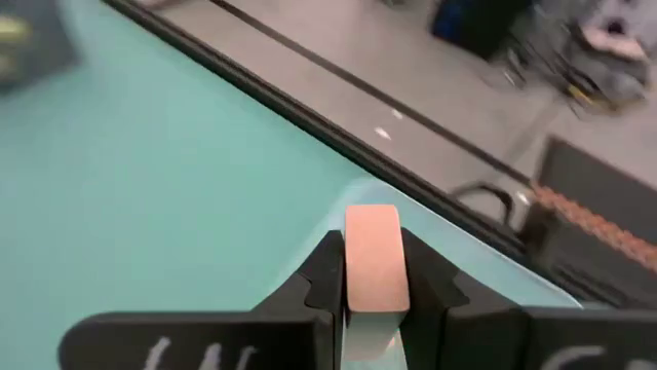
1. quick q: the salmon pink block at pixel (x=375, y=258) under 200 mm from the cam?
yes
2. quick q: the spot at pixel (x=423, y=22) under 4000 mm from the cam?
yes
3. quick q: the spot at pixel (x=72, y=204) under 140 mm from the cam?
no
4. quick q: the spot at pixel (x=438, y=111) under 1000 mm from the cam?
no
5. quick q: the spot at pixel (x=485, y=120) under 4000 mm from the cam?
yes
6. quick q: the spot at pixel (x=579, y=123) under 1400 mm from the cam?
no
